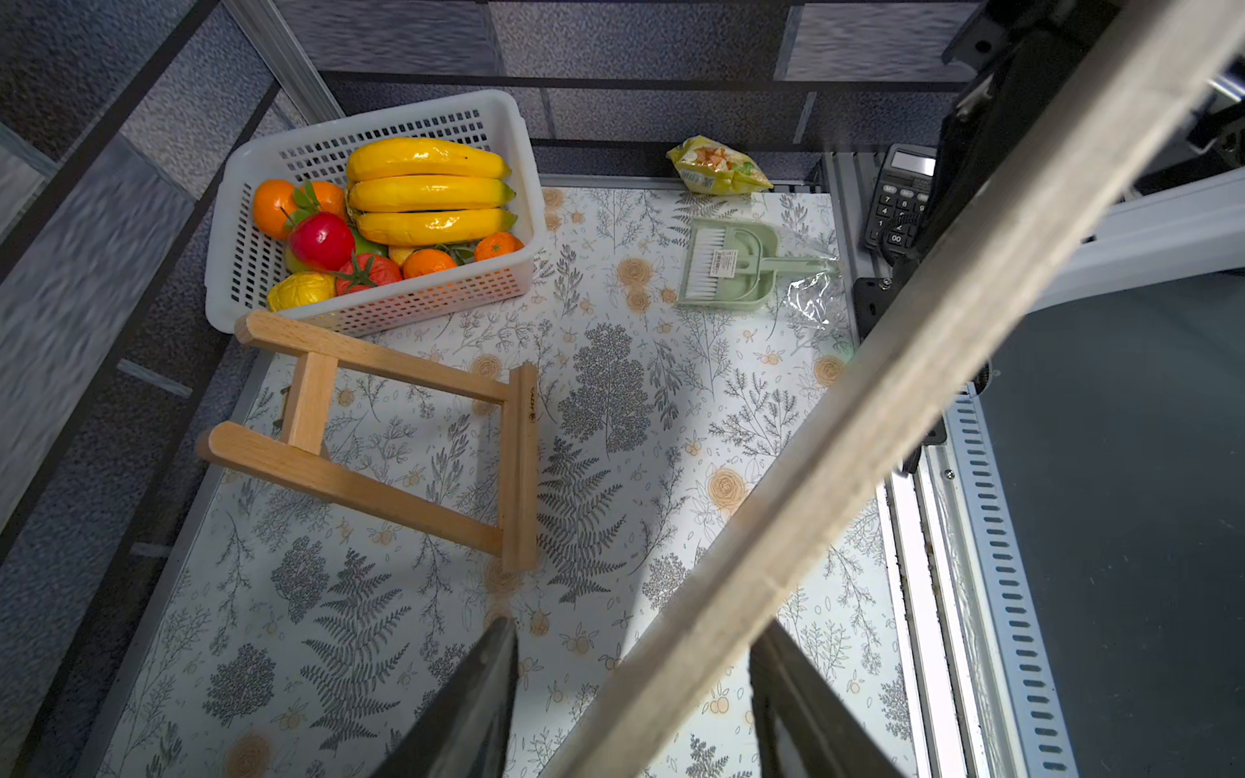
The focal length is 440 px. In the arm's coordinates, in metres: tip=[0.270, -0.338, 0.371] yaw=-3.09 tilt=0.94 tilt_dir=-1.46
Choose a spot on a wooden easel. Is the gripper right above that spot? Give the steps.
Wooden easel: at (287, 463)
Going straight down, the gripper lands at: (657, 625)
Offset right in the image ≈ -0.213 m
Offset up in the image ≈ 0.080 m
Image right, in the arm's axes = (cos(yaw), sin(yaw)) = (cos(-3.09), sin(-3.09)) = (-0.999, -0.052)
Image up, in the arm's axes = (-sin(yaw), cos(yaw)) = (0.052, -0.999)
Move = offset right * image right + offset up * image up = -0.213 * (-0.999, -0.052) + 0.080 * (0.052, -0.999) = (0.217, -0.069) m
Target = tip + move = (0.270, -0.338) + (0.217, -0.069) = (0.487, -0.407) m
Distance to move = sqrt(0.217^2 + (-0.069)^2) = 0.228 m
Lined up (within 0.02 m)? 0.228 >= 0.02, so no
